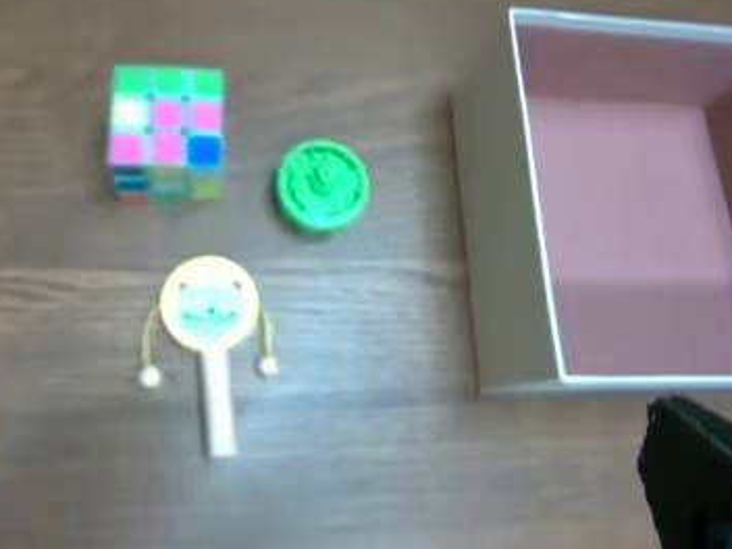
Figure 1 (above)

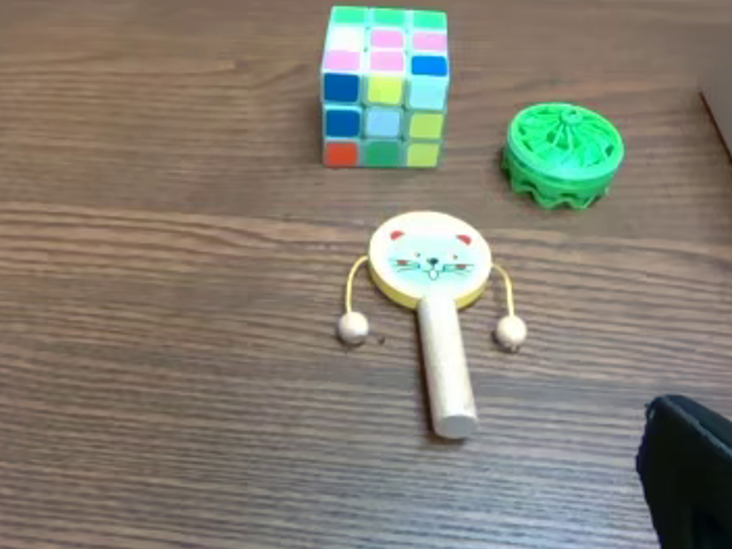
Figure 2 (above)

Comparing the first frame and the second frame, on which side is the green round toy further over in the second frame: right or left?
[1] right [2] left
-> [1]
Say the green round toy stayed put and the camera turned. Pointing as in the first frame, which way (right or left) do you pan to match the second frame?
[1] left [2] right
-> [1]
